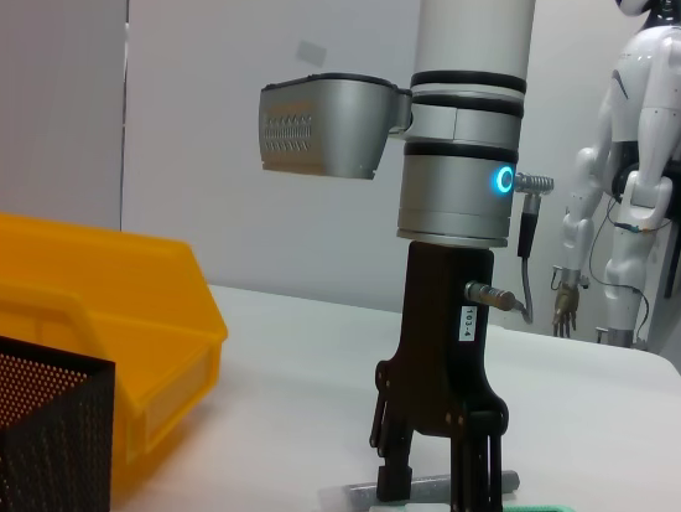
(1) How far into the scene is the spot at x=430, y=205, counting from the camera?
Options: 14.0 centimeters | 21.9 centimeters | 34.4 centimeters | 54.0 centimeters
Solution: 34.4 centimeters
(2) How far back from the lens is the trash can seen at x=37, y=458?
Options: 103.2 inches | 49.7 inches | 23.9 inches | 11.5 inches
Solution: 11.5 inches
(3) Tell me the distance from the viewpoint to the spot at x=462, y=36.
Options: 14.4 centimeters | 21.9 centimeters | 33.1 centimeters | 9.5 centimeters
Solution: 33.1 centimeters
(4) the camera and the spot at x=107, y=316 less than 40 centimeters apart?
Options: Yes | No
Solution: No
